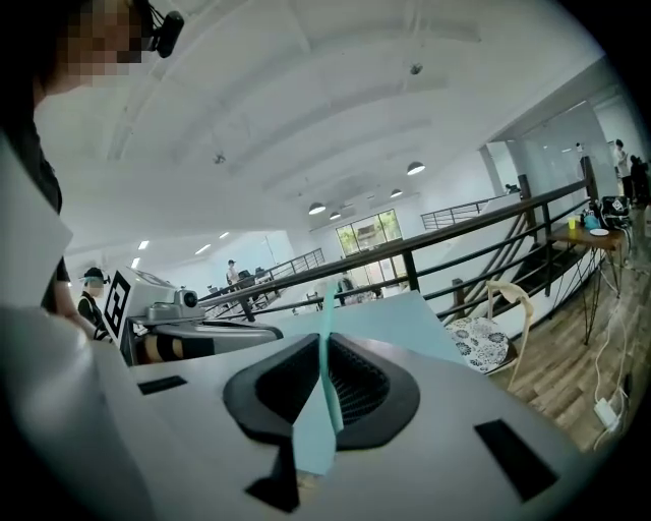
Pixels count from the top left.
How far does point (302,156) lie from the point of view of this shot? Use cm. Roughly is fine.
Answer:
361 centimeters
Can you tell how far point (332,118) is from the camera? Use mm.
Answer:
2600 millimeters
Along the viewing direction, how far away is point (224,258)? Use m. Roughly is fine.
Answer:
5.94 meters
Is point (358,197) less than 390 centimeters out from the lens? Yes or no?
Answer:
No
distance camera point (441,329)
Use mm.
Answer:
454 millimeters
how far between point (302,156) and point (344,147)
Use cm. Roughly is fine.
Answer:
119 centimeters
